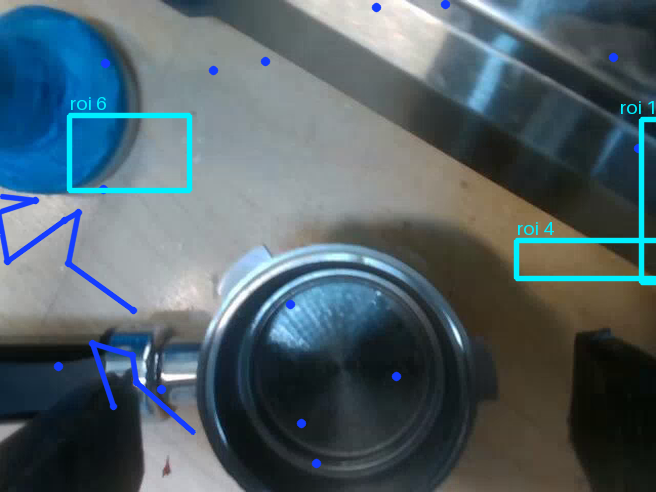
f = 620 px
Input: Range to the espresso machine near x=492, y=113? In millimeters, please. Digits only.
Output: 113
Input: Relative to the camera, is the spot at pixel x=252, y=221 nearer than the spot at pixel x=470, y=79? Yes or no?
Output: No.
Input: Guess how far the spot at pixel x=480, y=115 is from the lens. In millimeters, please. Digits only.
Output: 114
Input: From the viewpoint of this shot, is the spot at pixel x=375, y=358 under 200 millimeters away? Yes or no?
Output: Yes.
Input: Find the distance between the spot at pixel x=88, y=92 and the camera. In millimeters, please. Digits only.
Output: 162
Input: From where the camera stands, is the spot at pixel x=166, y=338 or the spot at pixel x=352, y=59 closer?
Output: spot at pixel x=352, y=59
